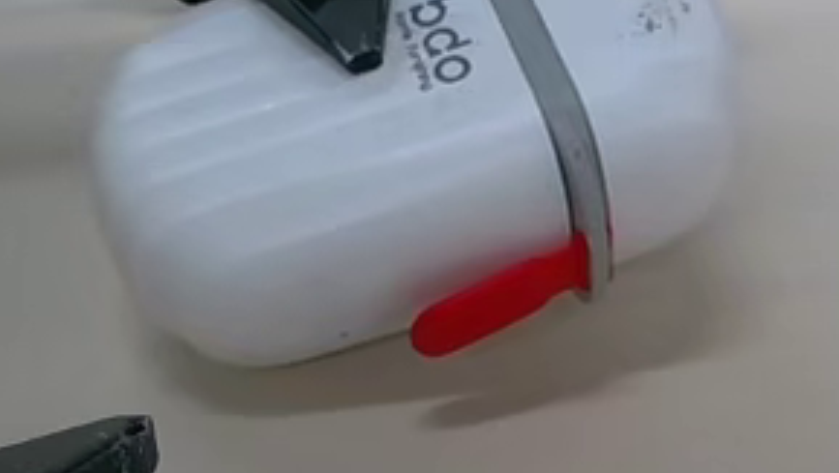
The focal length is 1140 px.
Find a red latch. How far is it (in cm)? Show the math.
Location: (503, 288)
Opposite edges: (412, 343), (588, 255)
Span in pixels = √((588 - 412)² + (343 - 255)²) = 197 px
Real span ≈ 3.2 cm
Distance = focal length × real span / span in pixels = 1140 × 3.2 / 197 = 18.5 cm
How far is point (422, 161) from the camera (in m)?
0.178
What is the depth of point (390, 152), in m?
0.178
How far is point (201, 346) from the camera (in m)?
0.188
